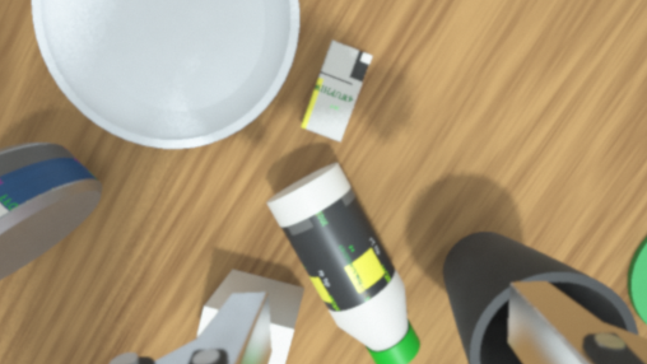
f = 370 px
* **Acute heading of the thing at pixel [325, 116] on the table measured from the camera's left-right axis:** 70 deg
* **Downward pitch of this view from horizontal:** 79 deg
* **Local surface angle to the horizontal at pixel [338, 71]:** 0 deg
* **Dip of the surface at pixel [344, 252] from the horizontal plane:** 14 deg
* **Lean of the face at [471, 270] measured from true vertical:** 6 deg
